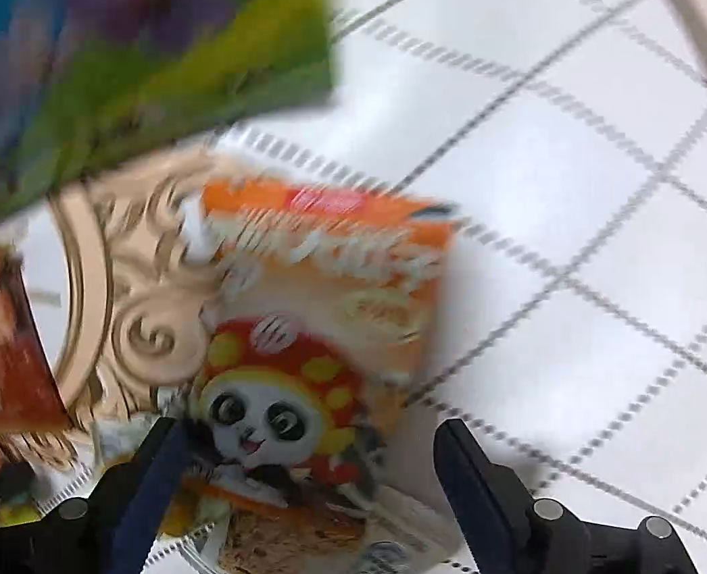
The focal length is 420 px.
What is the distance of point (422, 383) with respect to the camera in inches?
5.48

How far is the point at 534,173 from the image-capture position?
0.446 ft

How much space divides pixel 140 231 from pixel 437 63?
129 millimetres

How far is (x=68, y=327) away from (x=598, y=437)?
21.4 cm

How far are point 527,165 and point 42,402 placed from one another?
22.3 centimetres

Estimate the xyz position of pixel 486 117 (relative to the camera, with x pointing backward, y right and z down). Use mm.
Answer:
(-138, 49, -61)

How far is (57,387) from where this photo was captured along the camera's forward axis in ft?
0.489

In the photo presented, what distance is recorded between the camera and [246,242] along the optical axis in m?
0.135

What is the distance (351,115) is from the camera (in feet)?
0.470

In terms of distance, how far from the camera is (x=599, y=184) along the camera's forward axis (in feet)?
0.436

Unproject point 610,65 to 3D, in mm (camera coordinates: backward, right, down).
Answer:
(-131, 106, -90)

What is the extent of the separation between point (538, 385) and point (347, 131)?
0.363 feet

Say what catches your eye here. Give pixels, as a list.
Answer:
- orange panda packet [319,329]
- oat biscuit packet [313,558]

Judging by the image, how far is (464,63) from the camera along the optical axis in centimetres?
13.9

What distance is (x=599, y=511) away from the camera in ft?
0.424
